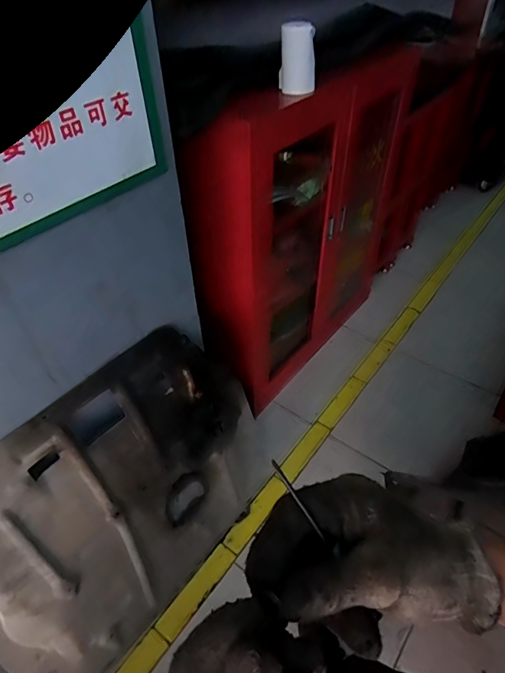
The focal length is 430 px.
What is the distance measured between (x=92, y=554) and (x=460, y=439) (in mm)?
1553

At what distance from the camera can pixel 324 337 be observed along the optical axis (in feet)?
7.044

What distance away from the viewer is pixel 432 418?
192.2 centimetres

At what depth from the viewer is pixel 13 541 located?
33.01 inches

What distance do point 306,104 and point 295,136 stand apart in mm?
125

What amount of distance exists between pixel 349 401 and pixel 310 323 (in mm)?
373

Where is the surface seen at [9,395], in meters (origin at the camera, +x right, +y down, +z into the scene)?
(-0.430, 0.104, 0.767)

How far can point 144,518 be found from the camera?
3.652 feet

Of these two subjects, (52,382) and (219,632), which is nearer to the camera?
(219,632)

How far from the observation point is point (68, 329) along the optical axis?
810mm

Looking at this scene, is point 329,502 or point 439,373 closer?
point 329,502

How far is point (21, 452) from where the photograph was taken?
2.704 feet

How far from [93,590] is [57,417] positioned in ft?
1.556

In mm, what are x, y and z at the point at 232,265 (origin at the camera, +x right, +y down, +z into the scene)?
(-59, -206, 1264)

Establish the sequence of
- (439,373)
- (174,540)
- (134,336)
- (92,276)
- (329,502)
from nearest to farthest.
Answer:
1. (329,502)
2. (92,276)
3. (134,336)
4. (174,540)
5. (439,373)

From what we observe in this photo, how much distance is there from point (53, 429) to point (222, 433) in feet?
1.673

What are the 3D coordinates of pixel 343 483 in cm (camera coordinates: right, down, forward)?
(5.8, 9.4, 27.6)

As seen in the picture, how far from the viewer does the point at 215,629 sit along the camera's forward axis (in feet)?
0.712

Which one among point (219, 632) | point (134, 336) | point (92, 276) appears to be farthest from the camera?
point (134, 336)

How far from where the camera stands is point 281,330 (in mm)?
1830

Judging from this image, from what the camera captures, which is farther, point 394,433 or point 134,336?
point 394,433

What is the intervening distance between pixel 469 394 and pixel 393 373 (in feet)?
1.046

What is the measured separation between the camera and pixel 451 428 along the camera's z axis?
6.239 ft
